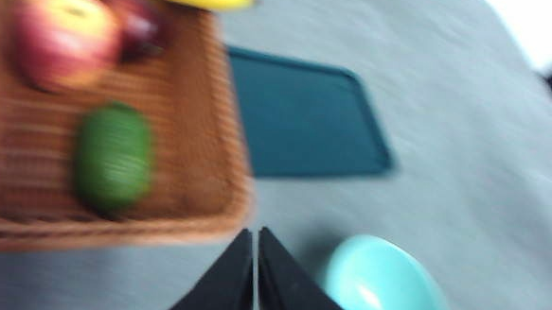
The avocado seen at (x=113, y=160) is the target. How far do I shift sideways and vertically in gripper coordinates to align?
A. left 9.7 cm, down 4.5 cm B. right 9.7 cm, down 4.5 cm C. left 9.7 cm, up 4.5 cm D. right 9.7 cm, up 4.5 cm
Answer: A
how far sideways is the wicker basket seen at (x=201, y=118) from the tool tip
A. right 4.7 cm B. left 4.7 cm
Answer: B
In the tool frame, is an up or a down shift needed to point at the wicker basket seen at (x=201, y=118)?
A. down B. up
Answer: A
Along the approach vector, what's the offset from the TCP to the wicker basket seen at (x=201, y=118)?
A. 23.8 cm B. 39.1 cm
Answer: A
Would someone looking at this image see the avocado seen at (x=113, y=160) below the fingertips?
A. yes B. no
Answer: B
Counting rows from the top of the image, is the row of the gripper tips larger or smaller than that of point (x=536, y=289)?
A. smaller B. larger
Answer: A
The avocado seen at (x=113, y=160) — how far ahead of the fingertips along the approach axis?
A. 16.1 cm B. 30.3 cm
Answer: A
